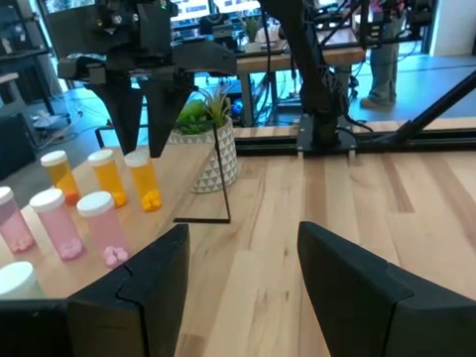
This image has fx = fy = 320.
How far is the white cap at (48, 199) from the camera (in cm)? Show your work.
Real span ≈ 2.7 cm
Endpoints: (30, 206), (63, 195)
Span in the image = sqrt((63 - 30)^2 + (206 - 195)^2) = 35 px
Distance = focal length * real span / span in the image = 320 * 2.7 / 35 = 24.7 cm
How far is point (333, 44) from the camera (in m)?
1.902
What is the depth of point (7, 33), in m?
3.486
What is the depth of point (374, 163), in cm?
65.0
